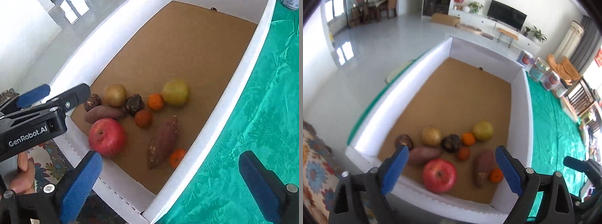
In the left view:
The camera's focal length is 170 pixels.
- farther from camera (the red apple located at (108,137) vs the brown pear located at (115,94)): the brown pear
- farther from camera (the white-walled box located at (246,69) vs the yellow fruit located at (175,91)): the yellow fruit
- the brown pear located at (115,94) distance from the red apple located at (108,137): 8.4 cm
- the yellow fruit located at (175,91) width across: 4.8 cm
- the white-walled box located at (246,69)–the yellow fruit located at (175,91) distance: 12.1 cm
